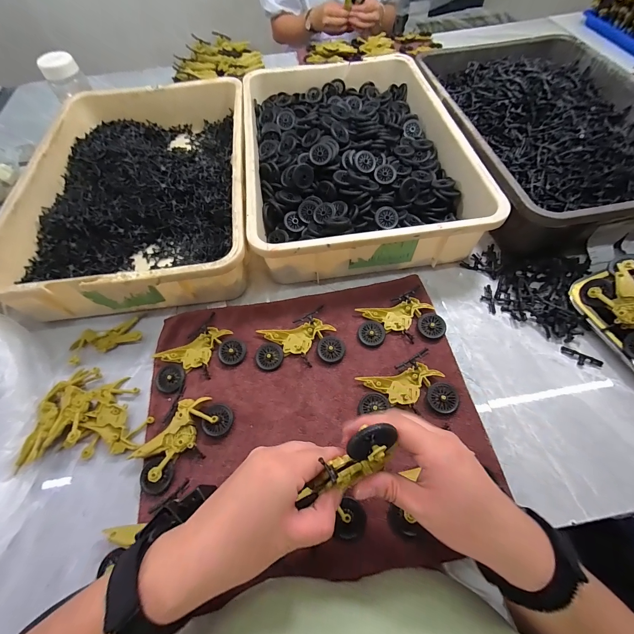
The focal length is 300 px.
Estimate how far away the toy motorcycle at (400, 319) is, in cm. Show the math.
Edge pixels: (355, 309), (444, 332)
Actual size ≈ 13.1 cm
Size in pixels = √((444 - 355)² + (332 - 309)²) = 92 px
Distance from the camera = focal length · actual size / size in pixels = 300 · 13.1 / 92 = 42.7 cm
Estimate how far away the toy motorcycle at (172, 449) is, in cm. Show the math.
Edge pixels: (142, 488), (229, 408)
Actual size ≈ 14.0 cm
Size in pixels = √((229 - 142)² + (488 - 408)²) = 118 px
Distance from the camera = focal length · actual size / size in pixels = 300 · 14.0 / 118 = 35.6 cm
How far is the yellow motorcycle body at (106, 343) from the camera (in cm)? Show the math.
Edge pixels: (70, 347), (140, 320)
Actual size ≈ 10.8 cm
Size in pixels = √((140 - 70)² + (347 - 320)²) = 75 px
Distance from the camera = focal length · actual size / size in pixels = 300 · 10.8 / 75 = 43.2 cm
